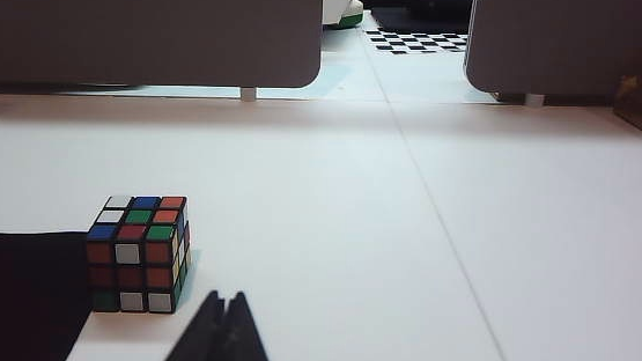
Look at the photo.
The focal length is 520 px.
Q: How far should the jaws open to grab the cube at <137, 244>?
[A] 8 centimetres [B] 3 centimetres
A: [A]
